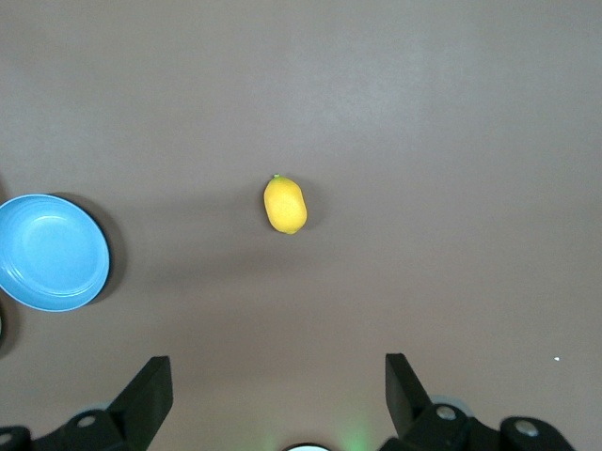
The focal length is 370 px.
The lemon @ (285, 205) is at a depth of fifty-three centimetres.
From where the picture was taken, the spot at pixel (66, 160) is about fifty-seven centimetres away.
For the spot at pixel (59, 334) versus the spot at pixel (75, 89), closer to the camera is the spot at pixel (75, 89).
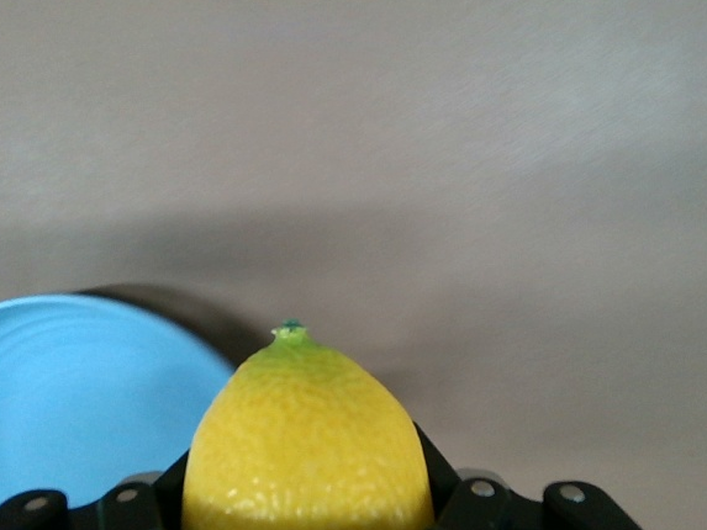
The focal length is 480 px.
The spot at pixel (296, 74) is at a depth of twenty centimetres.
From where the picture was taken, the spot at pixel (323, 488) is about nine centimetres away.
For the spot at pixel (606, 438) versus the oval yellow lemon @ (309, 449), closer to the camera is the oval yellow lemon @ (309, 449).
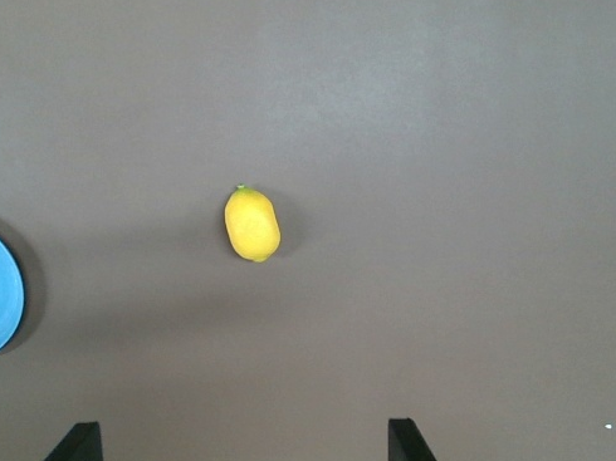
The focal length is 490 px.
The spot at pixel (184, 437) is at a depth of sixty-five centimetres.
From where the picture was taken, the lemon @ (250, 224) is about fifty-five centimetres away.
